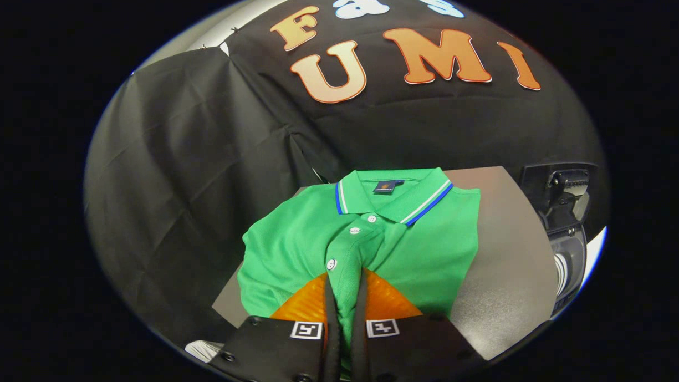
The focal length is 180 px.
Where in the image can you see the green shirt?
(368, 244)

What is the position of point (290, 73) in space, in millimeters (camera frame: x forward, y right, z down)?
(690, -247, -668)

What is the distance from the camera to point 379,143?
0.83 m

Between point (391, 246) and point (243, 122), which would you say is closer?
point (391, 246)

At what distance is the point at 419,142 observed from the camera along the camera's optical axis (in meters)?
0.73

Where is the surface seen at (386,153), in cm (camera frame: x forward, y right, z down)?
(85.4, 22.9, -21.1)

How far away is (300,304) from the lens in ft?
0.28

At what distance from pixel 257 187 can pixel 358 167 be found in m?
0.54

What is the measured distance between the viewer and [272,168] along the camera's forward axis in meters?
0.87

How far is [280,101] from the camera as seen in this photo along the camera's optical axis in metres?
0.81

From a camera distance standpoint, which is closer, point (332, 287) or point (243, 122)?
point (332, 287)

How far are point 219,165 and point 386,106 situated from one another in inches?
30.44

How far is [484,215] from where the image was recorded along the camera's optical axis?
0.543 ft

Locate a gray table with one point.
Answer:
[507,271]

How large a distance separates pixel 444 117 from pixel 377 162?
16.97 inches

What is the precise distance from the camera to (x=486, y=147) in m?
0.58

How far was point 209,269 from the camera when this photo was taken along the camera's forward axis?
1.923ft

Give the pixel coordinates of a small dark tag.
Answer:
(387, 186)

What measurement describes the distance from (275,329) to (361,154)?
0.92 metres

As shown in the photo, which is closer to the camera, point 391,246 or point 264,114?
point 391,246

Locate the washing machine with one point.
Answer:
[566, 227]
